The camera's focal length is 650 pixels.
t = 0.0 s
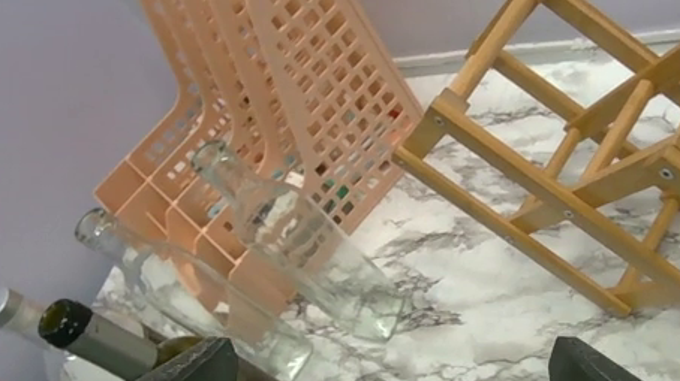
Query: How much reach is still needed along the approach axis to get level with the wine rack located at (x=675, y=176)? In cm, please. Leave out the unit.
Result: 15.9
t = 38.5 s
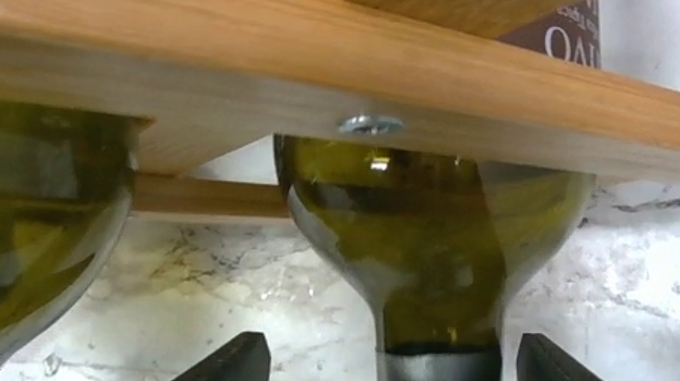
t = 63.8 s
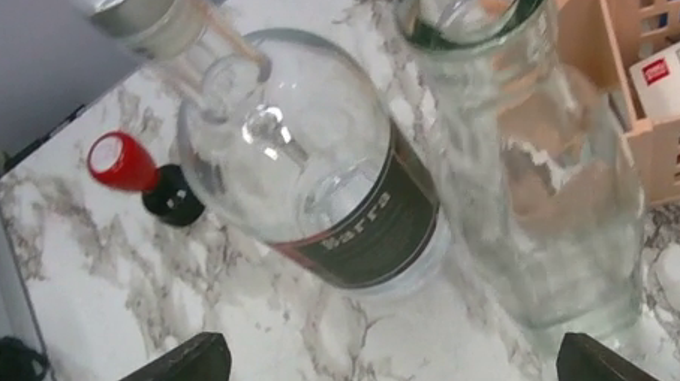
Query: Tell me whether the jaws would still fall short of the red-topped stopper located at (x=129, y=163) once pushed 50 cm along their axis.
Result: no
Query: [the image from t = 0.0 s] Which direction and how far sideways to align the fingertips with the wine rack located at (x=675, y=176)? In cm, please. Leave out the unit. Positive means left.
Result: -13.3
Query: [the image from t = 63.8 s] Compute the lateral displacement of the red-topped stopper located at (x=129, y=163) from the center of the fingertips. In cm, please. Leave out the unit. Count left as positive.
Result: +16.9
